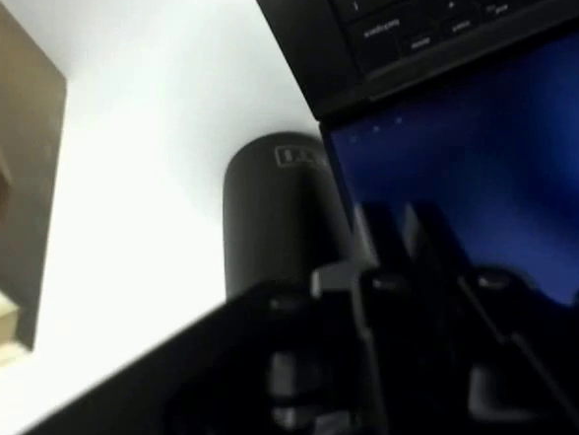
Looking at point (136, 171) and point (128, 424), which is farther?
point (136, 171)

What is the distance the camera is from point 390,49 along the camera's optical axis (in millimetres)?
310

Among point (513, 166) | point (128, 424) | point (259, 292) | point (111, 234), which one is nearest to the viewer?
point (128, 424)

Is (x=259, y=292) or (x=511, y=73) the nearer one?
(x=259, y=292)

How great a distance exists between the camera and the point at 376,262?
0.14m

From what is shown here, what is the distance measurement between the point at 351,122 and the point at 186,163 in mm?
88

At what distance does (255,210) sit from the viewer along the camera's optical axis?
31.2 cm

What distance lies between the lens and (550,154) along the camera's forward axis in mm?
286

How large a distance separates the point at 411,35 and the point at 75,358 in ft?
0.97

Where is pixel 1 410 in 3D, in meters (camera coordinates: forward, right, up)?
(0.490, -0.195, -0.130)

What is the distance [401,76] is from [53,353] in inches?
10.98

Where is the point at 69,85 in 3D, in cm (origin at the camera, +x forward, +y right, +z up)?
(31.8, -9.9, 5.9)

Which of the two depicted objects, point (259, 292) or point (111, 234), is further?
point (111, 234)

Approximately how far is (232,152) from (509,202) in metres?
0.14

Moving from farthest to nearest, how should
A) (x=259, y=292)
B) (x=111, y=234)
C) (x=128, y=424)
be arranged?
(x=111, y=234) → (x=259, y=292) → (x=128, y=424)

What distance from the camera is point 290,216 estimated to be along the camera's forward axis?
30.0 cm

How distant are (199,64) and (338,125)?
0.07 m

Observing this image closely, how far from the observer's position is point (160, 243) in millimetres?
400

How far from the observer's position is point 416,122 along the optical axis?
1.050 feet

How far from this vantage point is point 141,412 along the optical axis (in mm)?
96

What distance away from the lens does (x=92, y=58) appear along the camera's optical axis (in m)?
0.31

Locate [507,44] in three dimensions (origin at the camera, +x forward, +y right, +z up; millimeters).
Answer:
(319, 96, 76)

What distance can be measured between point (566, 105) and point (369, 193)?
88mm
